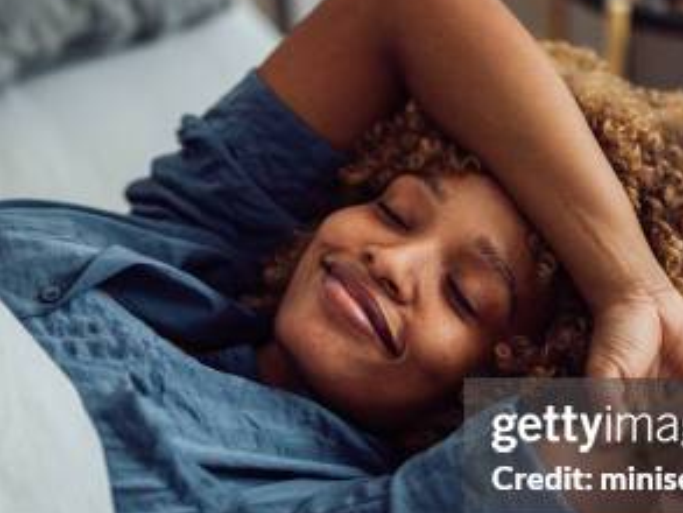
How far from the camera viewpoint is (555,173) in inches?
35.2

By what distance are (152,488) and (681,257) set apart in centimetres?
38

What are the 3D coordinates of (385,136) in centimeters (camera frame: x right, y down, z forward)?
(3, -9, 102)

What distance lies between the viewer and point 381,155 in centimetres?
100

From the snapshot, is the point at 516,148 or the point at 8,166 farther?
the point at 8,166

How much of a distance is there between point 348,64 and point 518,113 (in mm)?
151

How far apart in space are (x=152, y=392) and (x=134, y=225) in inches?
6.8

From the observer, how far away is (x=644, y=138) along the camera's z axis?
953 millimetres

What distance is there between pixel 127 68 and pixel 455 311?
61cm

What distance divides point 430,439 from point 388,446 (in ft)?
0.10

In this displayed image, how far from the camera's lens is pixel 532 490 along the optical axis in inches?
28.5

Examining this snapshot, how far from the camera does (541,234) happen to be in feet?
2.94

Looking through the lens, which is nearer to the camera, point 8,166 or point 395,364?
point 395,364

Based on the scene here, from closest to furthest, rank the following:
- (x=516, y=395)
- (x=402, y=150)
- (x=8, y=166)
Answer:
(x=516, y=395)
(x=402, y=150)
(x=8, y=166)

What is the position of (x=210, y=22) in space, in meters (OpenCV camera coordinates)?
(-0.14, -0.25, 1.43)

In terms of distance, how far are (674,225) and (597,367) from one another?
0.18 metres

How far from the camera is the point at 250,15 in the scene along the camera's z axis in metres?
1.47

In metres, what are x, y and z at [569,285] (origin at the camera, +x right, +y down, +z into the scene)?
(0.15, 0.02, 0.91)

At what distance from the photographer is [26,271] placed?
2.91 feet

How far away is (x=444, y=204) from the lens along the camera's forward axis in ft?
2.97

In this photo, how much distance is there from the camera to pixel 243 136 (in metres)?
1.00

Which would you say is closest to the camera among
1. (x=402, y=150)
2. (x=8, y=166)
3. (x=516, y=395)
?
(x=516, y=395)

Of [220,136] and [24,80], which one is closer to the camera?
[220,136]
